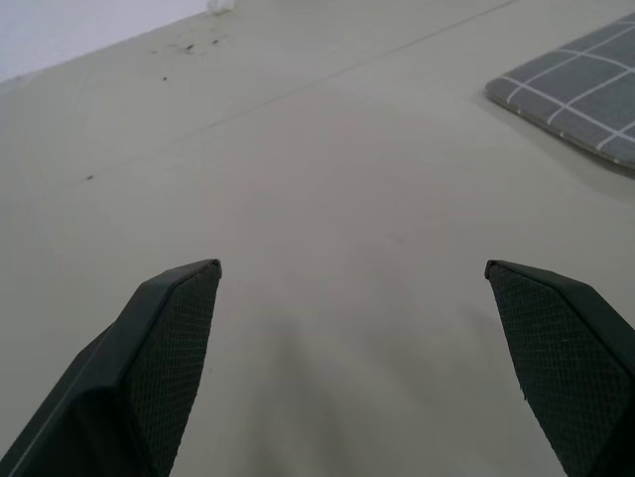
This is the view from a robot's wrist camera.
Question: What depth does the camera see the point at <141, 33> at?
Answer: roughly 0.567 metres

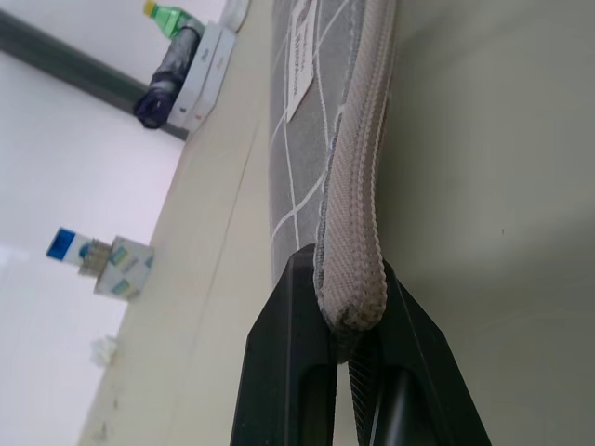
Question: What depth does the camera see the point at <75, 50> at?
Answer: roughly 0.827 metres

